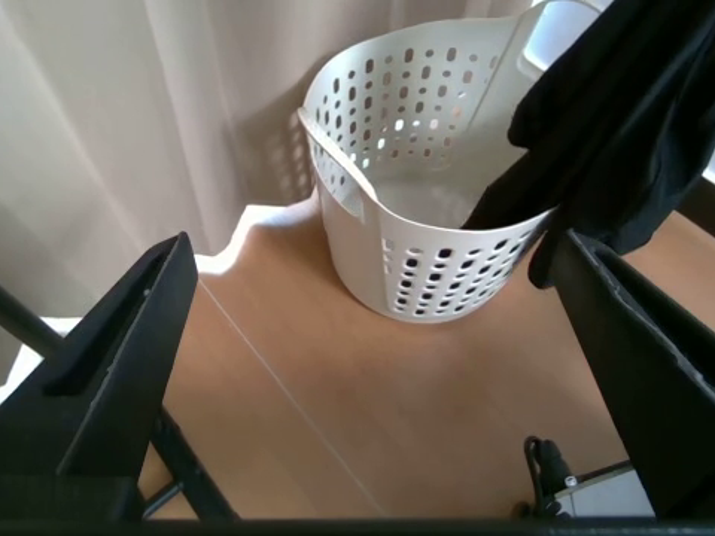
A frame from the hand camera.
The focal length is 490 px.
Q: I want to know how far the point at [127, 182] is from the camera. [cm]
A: 66.1 cm
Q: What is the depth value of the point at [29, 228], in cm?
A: 53.9 cm
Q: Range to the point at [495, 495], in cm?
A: 67.8 cm
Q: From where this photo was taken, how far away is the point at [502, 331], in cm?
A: 81.6 cm
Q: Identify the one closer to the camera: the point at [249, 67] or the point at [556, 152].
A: The point at [556, 152]
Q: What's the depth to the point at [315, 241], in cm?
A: 89.4 cm
